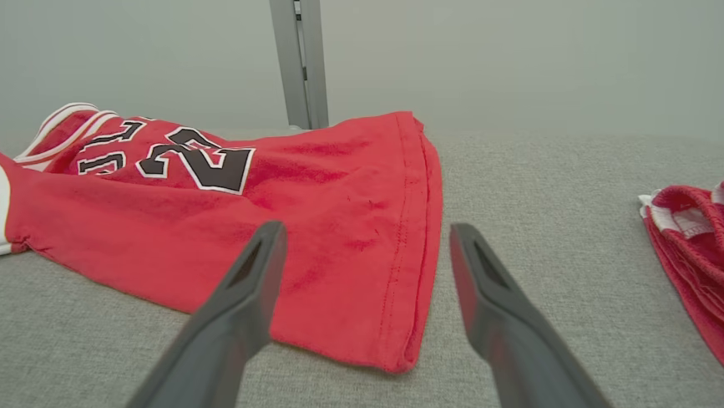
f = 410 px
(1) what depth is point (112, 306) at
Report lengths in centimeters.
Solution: 23.1 cm.
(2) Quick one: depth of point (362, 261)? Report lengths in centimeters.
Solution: 25.2 cm.
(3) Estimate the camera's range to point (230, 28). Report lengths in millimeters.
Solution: 666 mm.
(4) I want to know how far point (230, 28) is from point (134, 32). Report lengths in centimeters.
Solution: 17.2 cm.
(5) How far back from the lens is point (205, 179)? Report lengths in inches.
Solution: 11.5 in.
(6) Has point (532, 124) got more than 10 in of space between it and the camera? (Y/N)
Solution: Y.
